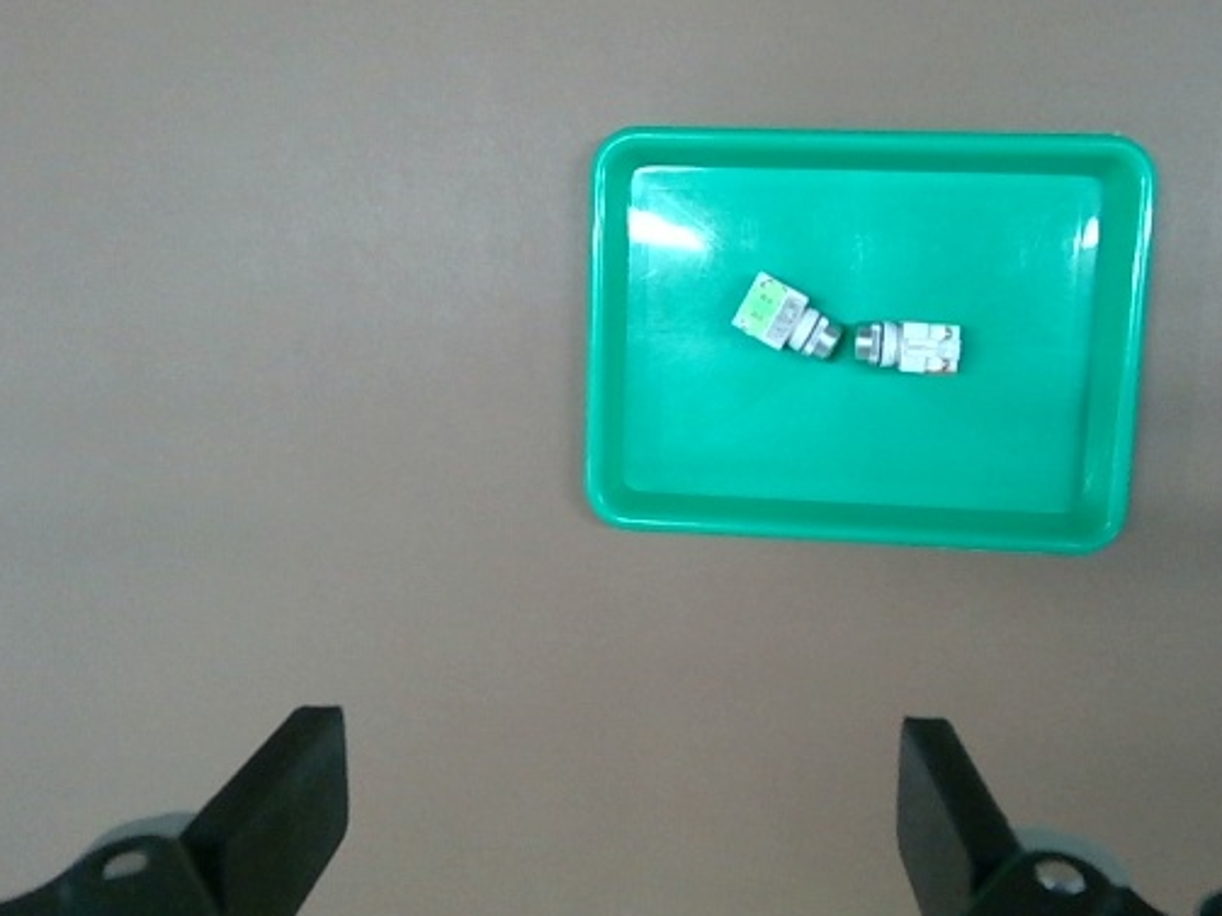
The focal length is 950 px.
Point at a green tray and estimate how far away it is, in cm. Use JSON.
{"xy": [676, 482], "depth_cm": 62.6}
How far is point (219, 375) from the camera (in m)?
0.65
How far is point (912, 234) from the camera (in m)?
0.59
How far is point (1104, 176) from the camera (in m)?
0.57
